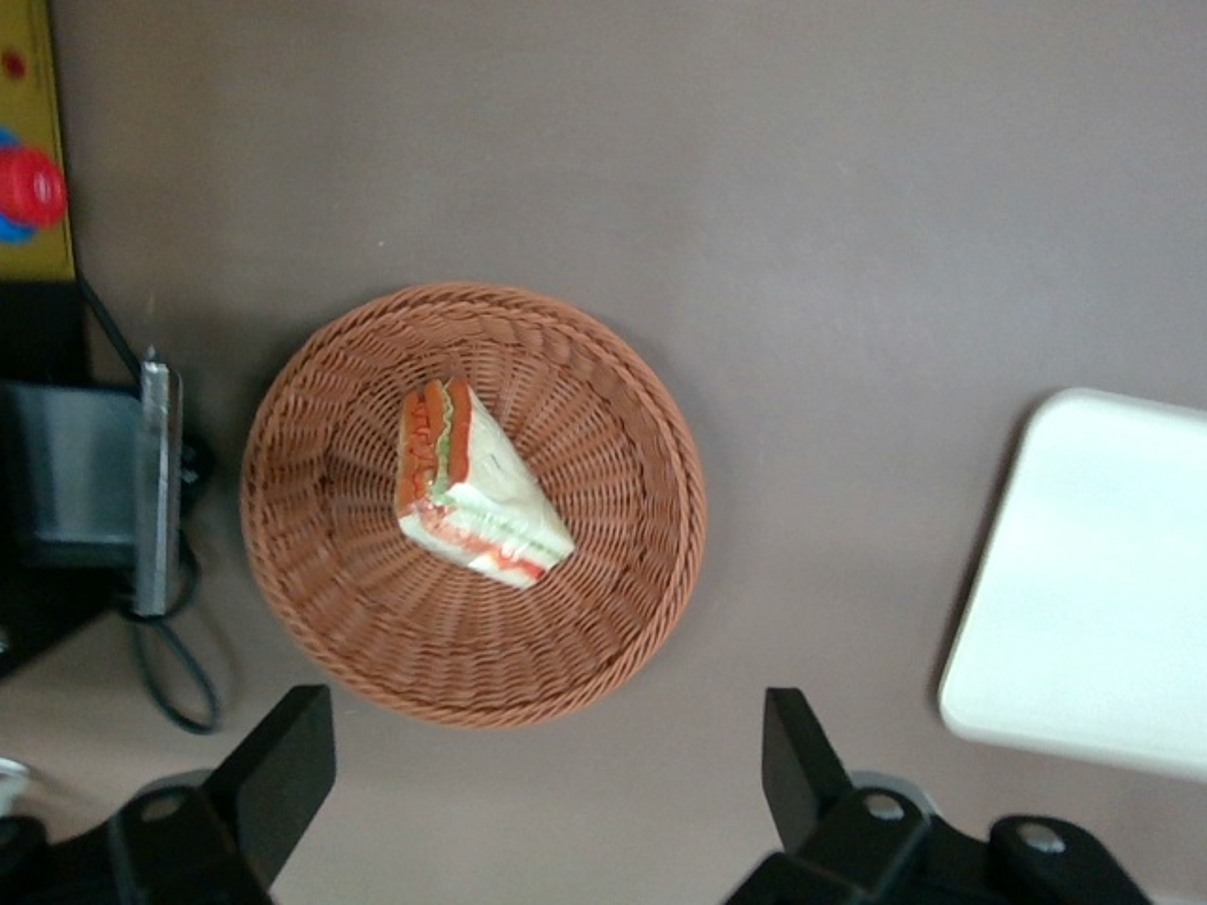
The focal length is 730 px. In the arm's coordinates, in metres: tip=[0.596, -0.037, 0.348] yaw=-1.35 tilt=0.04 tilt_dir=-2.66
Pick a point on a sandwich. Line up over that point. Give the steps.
Sandwich: pixel (472, 491)
Where the gripper would land: (582, 439)
Gap right in the picture ≈ -0.055 m
Gap up in the picture ≈ -0.007 m
Picture right, in the arm's axes = (cos(yaw), sin(yaw)) = (cos(-1.35), sin(-1.35)) = (0.219, -0.976)
Picture up, in the arm's axes = (-sin(yaw), cos(yaw)) = (0.976, 0.219)
Move = gap right × picture right + gap up × picture up = -0.055 × (0.219, -0.976) + (-0.007) × (0.976, 0.219) = (-0.019, 0.052) m
New position = tip + move = (0.596, -0.037) + (-0.019, 0.052) = (0.577, 0.015) m
Distance to move = √((-0.019)² + 0.052²) = 0.055 m
Lined up to begin with (within 0.02 m)? 0.055 ≥ 0.02, so no
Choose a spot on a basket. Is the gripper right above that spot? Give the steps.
Basket: pixel (623, 621)
Where the gripper would land: (582, 439)
Gap right in the picture ≈ 0.026 m
Gap up in the picture ≈ -0.125 m
Picture right, in the arm's axes = (cos(yaw), sin(yaw)) = (cos(-1.35), sin(-1.35)) = (0.219, -0.976)
Picture up, in the arm's axes = (-sin(yaw), cos(yaw)) = (0.976, 0.219)
Move = gap right × picture right + gap up × picture up = 0.026 × (0.219, -0.976) + (-0.125) × (0.976, 0.219) = (-0.116, -0.053) m
New position = tip + move = (0.596, -0.037) + (-0.116, -0.053) = (0.480, -0.090) m
Distance to move = √((-0.116)² + (-0.053)²) = 0.128 m
Lined up (within 0.02 m)? 0.128 ≥ 0.02, so no
